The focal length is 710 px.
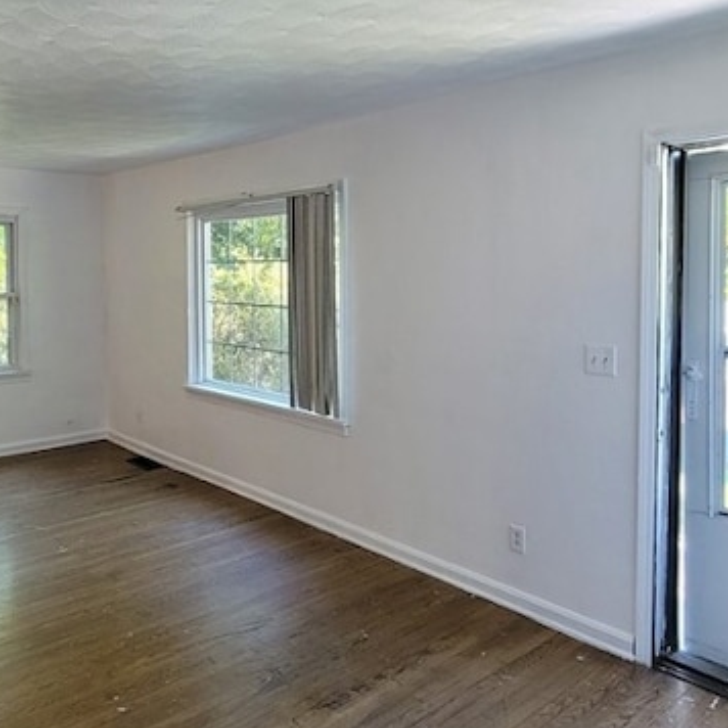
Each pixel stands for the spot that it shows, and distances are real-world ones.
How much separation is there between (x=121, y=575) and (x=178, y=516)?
888mm

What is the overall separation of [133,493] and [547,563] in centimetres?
278

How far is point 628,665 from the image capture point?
309cm

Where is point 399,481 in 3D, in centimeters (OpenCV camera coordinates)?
(16, 61, 390)

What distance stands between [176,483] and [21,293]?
2.13m

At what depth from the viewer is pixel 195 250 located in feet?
16.8

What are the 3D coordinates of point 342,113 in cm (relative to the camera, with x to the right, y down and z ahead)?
(-12, -136, 374)

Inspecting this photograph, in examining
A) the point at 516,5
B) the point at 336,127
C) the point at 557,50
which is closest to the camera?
the point at 516,5

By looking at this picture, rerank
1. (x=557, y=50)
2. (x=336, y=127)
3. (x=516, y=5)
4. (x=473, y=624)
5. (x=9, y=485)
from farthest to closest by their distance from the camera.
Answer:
(x=9, y=485), (x=336, y=127), (x=473, y=624), (x=557, y=50), (x=516, y=5)

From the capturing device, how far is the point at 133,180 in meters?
5.57

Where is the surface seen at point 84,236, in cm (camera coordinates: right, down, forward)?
(-248, -113, 588)

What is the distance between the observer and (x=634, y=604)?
3.12m

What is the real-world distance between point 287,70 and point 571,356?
171cm

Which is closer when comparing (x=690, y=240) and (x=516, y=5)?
(x=516, y=5)

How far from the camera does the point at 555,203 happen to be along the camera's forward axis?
3164 millimetres

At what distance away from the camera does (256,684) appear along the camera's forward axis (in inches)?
108

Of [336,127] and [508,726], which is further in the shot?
[336,127]

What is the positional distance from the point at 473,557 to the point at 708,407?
125 centimetres

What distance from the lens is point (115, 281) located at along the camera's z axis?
595cm

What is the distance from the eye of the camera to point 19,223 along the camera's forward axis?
5439mm

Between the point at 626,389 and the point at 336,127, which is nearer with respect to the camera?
the point at 626,389

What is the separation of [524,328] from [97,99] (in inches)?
89.2

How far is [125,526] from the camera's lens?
422 centimetres
